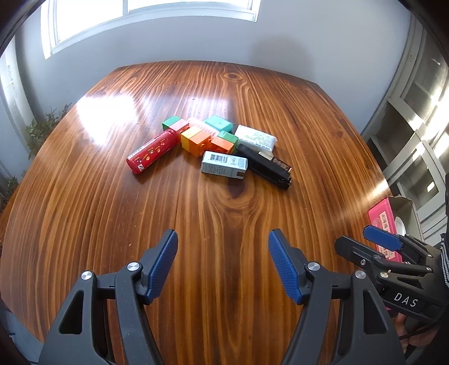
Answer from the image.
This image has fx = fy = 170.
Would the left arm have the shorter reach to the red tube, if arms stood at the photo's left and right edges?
yes
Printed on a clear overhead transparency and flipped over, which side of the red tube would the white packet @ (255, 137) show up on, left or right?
left
